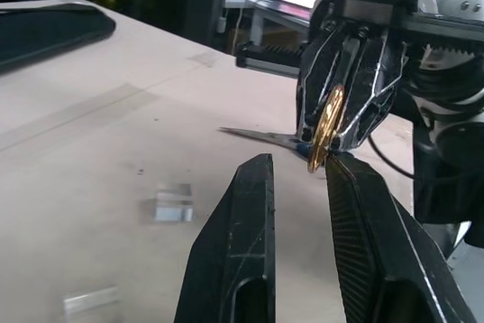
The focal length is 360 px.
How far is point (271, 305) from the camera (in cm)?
6.0
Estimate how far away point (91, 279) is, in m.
0.224
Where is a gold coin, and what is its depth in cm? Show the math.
Position in the image: (333, 109)
Edge pixels: (310, 172), (341, 86)
Span in pixels = √((341 − 310)² + (172 − 86)²) = 91 px
Physical span ≈ 2.6 cm
Depth = focal length × physical span / span in pixels = 360 × 2.6 / 91 = 10.3 cm
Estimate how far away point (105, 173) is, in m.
0.312
